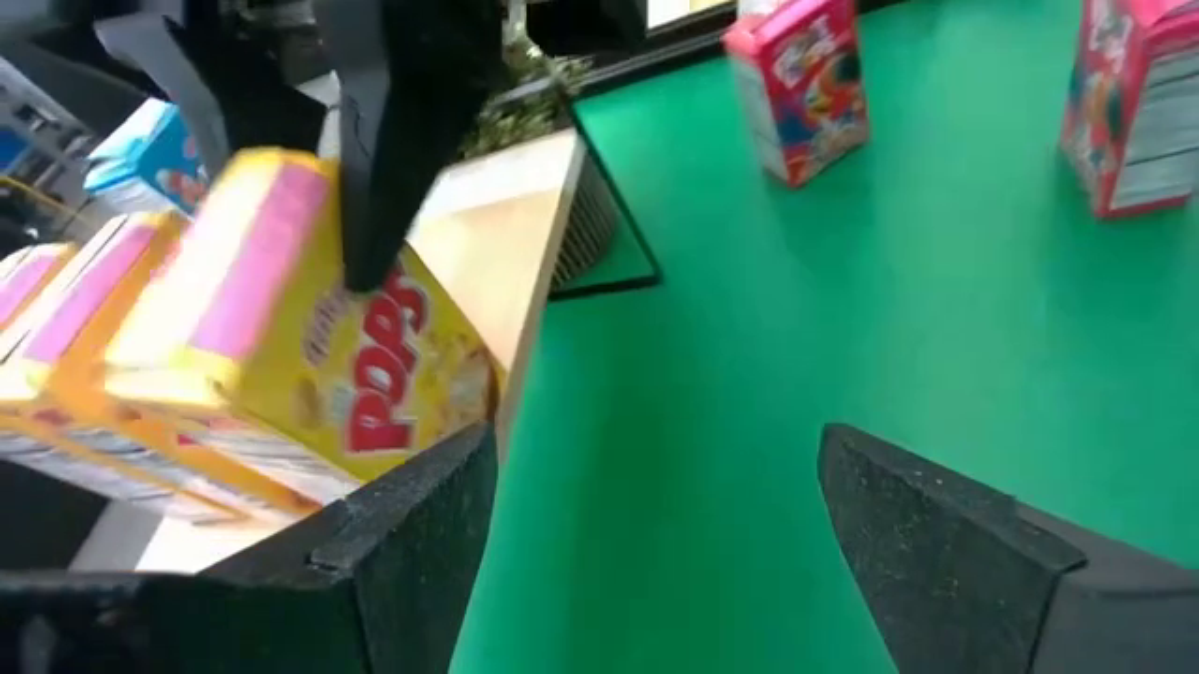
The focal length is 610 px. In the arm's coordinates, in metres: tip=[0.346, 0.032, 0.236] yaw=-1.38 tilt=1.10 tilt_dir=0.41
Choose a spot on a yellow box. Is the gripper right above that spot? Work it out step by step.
Yellow box: pixel (319, 377)
Spot straight below the gripper: below the picture
Offset right in the picture ≈ -0.088 m
Offset up in the picture ≈ 0.037 m
Picture right, in the arm's axes = (cos(yaw), sin(yaw)) = (cos(-1.38), sin(-1.38)) = (0.190, -0.982)
Picture up, in the arm's axes = (-sin(yaw), cos(yaw)) = (0.982, 0.190)
Move = offset right × picture right + offset up × picture up = -0.088 × (0.190, -0.982) + 0.037 × (0.982, 0.190) = (0.020, 0.093) m
Goal = tip + move = (0.346, 0.032) + (0.020, 0.093) = (0.366, 0.125) m
Distance to move = √(0.020² + 0.093²) = 0.095 m
Lined up (within 0.02 m)? 0.095 ≥ 0.02, so no
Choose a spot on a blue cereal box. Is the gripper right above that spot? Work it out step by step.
Blue cereal box: pixel (147, 176)
Spot straight below the gripper: below the picture
Offset right in the picture ≈ -0.221 m
Offset up in the picture ≈ 0.174 m
Picture right, in the arm's axes = (cos(yaw), sin(yaw)) = (cos(-1.38), sin(-1.38)) = (0.190, -0.982)
Picture up, in the arm's axes = (-sin(yaw), cos(yaw)) = (0.982, 0.190)
Move = offset right × picture right + offset up × picture up = -0.221 × (0.190, -0.982) + 0.174 × (0.982, 0.190) = (0.129, 0.250) m
Goal = tip + move = (0.346, 0.032) + (0.129, 0.250) = (0.475, 0.282) m
Distance to move = √(0.129² + 0.250²) = 0.281 m
Lined up (within 0.02 m)? 0.281 ≥ 0.02, so no
